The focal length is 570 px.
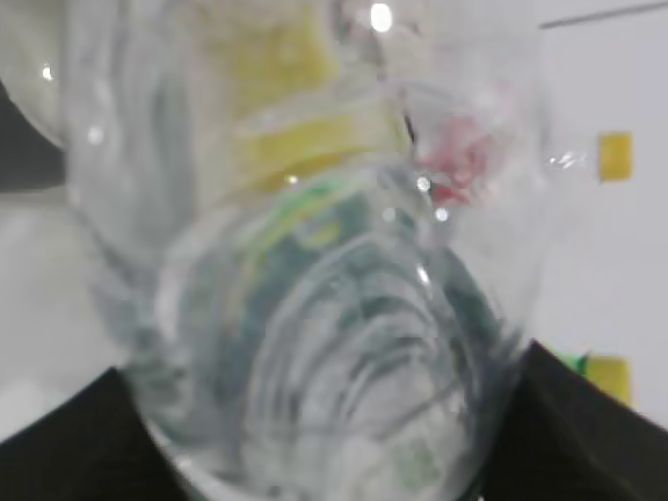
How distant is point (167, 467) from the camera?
9.5cm

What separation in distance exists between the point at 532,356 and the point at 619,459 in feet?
0.096

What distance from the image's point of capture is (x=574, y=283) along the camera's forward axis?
348mm

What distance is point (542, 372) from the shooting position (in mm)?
89

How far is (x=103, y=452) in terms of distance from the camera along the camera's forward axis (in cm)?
7.0

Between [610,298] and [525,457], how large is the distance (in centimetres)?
29.7

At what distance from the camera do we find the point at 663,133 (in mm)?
372

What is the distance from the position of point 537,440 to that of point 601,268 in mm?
303

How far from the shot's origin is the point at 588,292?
1.141ft

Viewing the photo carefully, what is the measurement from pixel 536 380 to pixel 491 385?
0.015 meters

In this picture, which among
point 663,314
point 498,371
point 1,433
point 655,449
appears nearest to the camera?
point 655,449

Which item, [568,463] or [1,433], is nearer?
[568,463]

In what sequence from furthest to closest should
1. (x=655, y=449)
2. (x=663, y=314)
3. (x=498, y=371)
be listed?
1. (x=663, y=314)
2. (x=498, y=371)
3. (x=655, y=449)

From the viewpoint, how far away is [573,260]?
1.150ft

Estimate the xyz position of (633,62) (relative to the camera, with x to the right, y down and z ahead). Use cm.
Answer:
(20.1, -12.7, 37.7)

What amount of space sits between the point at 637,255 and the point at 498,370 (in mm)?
304

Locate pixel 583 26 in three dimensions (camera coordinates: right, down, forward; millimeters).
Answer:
(168, -151, 377)

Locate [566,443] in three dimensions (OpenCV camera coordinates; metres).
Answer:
(0.029, 0.024, 0.072)

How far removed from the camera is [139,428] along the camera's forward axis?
3.19 inches

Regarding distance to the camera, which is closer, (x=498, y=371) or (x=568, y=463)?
(x=568, y=463)

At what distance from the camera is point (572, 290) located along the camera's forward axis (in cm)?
34.7
